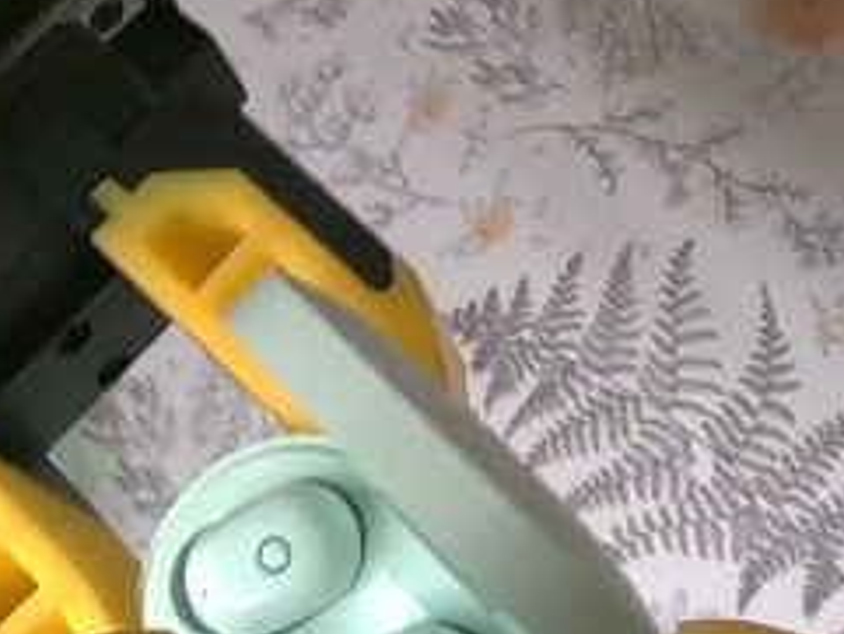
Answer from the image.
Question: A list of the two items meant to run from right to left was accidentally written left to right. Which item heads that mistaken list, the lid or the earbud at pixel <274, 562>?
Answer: the earbud

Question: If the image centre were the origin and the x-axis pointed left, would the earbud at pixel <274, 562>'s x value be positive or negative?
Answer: positive

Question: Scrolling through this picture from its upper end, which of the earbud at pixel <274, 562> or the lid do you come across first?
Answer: the lid

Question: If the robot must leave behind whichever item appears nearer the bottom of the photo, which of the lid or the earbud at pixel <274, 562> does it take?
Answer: the lid

